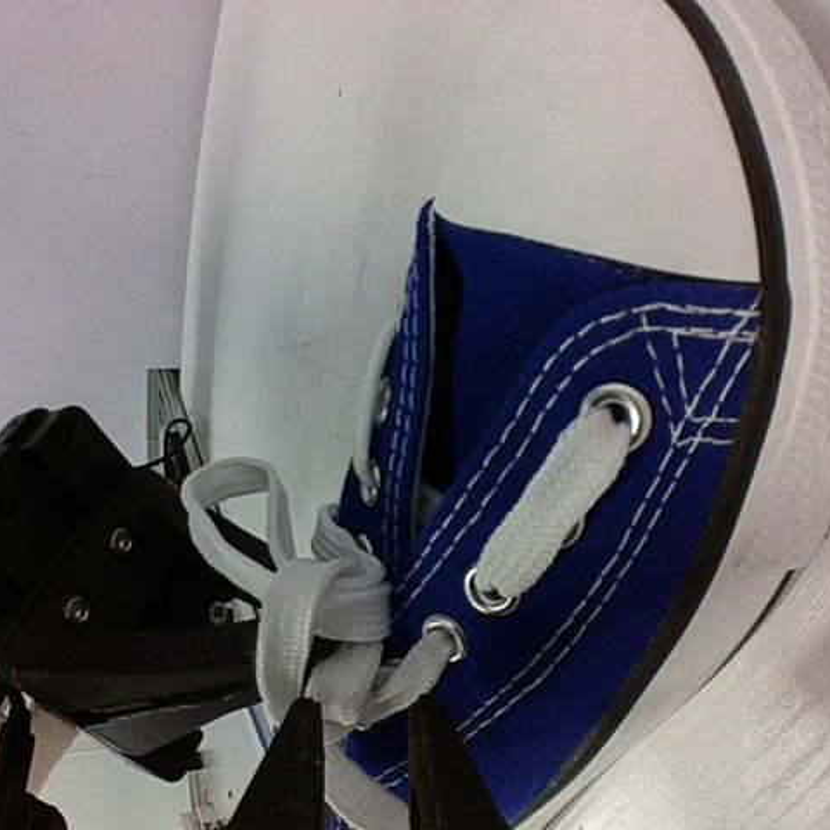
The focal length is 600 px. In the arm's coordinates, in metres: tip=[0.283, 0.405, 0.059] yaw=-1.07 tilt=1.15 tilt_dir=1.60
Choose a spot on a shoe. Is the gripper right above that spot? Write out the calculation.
Shoe: pixel (616, 379)
Going straight down, the gripper lands at: (381, 714)
Gap right in the picture: about 0.031 m
Gap up in the picture: about 0.056 m
Picture right, in the arm's axes = (cos(yaw), sin(yaw)) = (cos(-1.07), sin(-1.07)) = (0.480, -0.877)
Picture up, in the arm's axes = (-sin(yaw), cos(yaw)) = (0.877, 0.480)
Move = gap right * picture right + gap up * picture up = 0.031 * (0.480, -0.877) + 0.056 * (0.877, 0.480) = (0.064, 0.000) m
New position = tip + move = (0.283, 0.405) + (0.064, 0.000) = (0.347, 0.405) m
Distance to move = sqrt(0.064^2 + 0.000^2) = 0.064 m
Lined up (within 0.02 m)? 0.064 >= 0.02, so no
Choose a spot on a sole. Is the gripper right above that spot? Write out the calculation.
Sole: pixel (792, 448)
Going straight down, the gripper lands at: (381, 714)
Gap right in the picture: about 0.049 m
Gap up in the picture: about 0.047 m
Picture right, in the arm's axes = (cos(yaw), sin(yaw)) = (cos(-1.07), sin(-1.07)) = (0.480, -0.877)
Picture up, in the arm's axes = (-sin(yaw), cos(yaw)) = (0.877, 0.480)
Move = gap right * picture right + gap up * picture up = 0.049 * (0.480, -0.877) + 0.047 * (0.877, 0.480) = (0.065, -0.020) m
New position = tip + move = (0.283, 0.405) + (0.065, -0.020) = (0.348, 0.385) m
Distance to move = sqrt(0.065^2 + (-0.020)^2) = 0.068 m
Lined up (within 0.02 m)? 0.068 >= 0.02, so no
